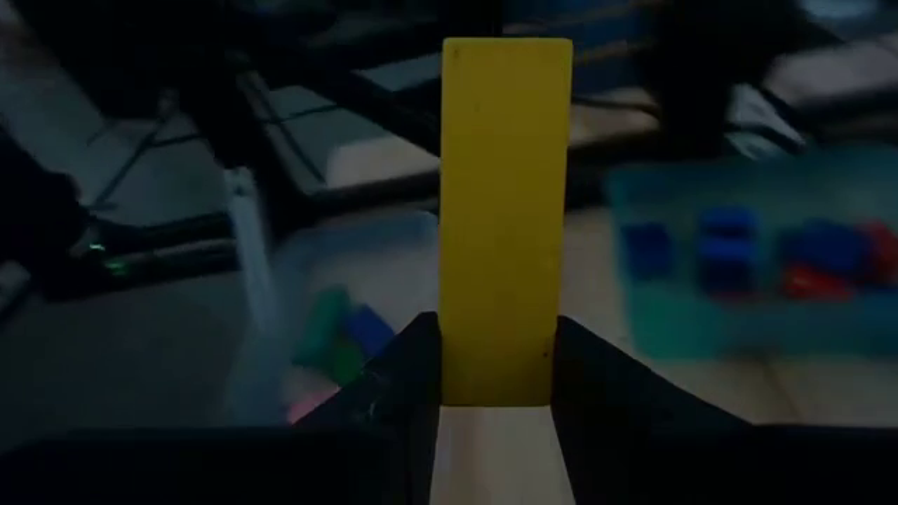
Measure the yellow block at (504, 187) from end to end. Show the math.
True size ≈ 7.3 cm
Opposite edges: (501, 405), (507, 40)
Size in pixels = √((507 - 501)² + (405 - 40)²) = 365 px
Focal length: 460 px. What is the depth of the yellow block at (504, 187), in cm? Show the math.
Distance = focal length × true size / size in pixels = 460 × 7.3 / 365 = 9.2 cm
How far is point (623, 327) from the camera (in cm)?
31.2
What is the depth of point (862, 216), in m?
0.302
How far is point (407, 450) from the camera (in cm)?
6.4
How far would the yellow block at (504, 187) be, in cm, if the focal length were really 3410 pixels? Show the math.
Distance = focal length × true size / size in pixels = 3410 × 7.3 / 365 = 68.2 cm
